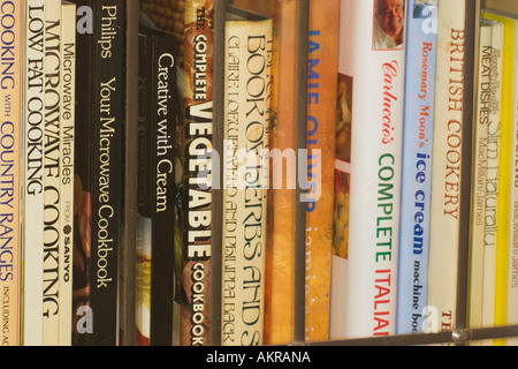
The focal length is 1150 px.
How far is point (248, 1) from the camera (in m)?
0.78
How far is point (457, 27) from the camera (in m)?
0.80
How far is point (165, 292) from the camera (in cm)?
77.1
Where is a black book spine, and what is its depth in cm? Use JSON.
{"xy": [155, 183], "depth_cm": 76.4}
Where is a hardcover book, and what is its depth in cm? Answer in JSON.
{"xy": [244, 175], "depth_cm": 78.5}
